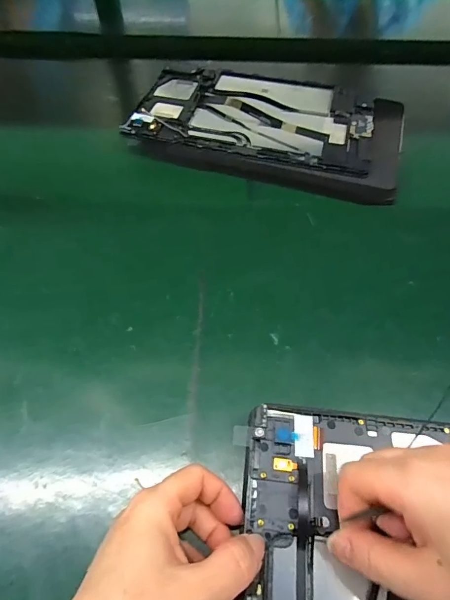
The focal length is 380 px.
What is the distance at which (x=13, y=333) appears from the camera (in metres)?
0.272

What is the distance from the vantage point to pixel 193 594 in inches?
5.67

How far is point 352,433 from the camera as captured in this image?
0.686 feet

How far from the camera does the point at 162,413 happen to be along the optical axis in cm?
24.0

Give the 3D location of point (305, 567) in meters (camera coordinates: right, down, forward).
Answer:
(0.038, 0.125, 0.176)

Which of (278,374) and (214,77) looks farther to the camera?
(214,77)

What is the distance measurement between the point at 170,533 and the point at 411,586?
97 mm

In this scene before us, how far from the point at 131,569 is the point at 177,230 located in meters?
0.240

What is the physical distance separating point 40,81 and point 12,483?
0.953m

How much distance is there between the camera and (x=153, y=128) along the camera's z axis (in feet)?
1.232

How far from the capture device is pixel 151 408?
0.241m

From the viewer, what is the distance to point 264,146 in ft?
1.184

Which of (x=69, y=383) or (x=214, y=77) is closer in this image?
(x=69, y=383)

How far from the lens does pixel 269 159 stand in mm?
351

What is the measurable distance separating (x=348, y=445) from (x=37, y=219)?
0.300 m

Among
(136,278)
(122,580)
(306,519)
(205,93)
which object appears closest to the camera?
(122,580)

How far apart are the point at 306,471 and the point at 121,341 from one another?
0.486ft

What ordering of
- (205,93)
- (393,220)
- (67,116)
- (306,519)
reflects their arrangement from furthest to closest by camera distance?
1. (67,116)
2. (205,93)
3. (393,220)
4. (306,519)

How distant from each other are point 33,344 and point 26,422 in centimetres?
5.5

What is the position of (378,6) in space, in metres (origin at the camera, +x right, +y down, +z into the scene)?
(0.462, -0.883, 1.138)

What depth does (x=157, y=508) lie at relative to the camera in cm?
16.6

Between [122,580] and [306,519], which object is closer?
[122,580]

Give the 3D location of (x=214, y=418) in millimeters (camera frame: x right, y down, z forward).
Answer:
(-7, 74, 237)
